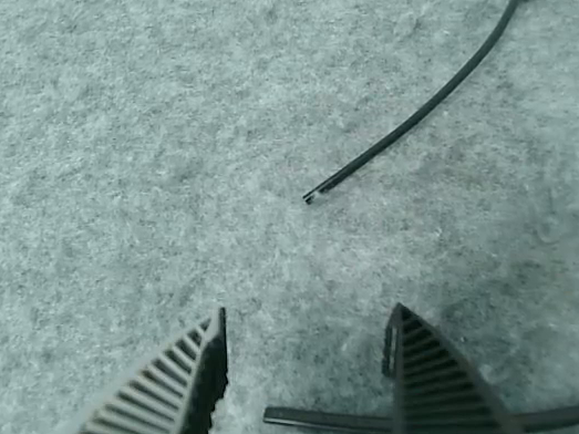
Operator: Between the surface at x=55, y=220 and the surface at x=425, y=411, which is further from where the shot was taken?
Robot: the surface at x=55, y=220
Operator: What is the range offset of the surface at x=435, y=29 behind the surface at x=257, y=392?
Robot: 58 millimeters
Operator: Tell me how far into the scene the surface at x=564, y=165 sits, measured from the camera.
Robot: 184 millimeters
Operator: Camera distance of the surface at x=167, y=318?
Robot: 181 millimeters
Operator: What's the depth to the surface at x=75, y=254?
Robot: 199 millimeters
